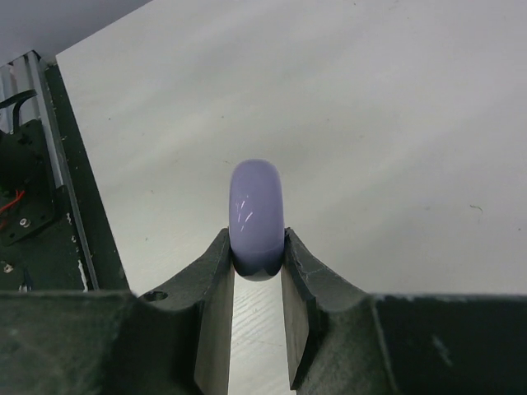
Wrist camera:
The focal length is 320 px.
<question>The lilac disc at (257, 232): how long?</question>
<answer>0.047m</answer>
